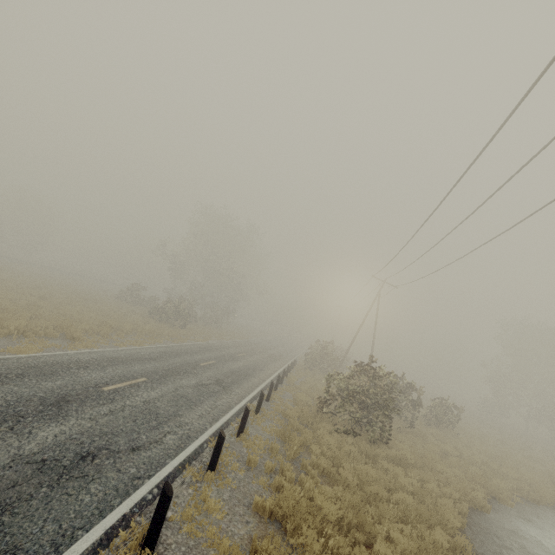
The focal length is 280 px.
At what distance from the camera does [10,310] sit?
1370 cm

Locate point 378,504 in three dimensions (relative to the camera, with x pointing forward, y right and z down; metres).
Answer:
(7.31, 2.66, 5.98)

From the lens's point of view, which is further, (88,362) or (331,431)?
(331,431)

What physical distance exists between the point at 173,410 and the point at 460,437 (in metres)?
20.1

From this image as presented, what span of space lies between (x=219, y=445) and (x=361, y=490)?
5042 mm

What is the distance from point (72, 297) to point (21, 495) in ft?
82.2

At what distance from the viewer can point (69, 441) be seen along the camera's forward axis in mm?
5973

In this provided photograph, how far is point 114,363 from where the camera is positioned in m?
11.7

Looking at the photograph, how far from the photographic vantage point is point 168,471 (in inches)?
246

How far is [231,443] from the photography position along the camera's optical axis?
28.7 feet

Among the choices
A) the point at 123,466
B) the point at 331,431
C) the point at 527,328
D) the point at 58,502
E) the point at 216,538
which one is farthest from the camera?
the point at 527,328

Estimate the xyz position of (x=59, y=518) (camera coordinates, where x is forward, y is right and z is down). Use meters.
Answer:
(4.28, -3.36, 3.71)

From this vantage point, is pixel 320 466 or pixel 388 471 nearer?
pixel 320 466

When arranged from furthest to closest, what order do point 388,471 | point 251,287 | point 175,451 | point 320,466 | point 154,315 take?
1. point 251,287
2. point 154,315
3. point 388,471
4. point 320,466
5. point 175,451

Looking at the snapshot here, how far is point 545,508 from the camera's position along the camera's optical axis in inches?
501

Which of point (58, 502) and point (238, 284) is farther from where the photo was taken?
point (238, 284)

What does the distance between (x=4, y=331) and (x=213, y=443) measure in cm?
1031

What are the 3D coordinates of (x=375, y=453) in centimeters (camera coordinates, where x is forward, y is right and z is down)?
(1111, 391, 703)
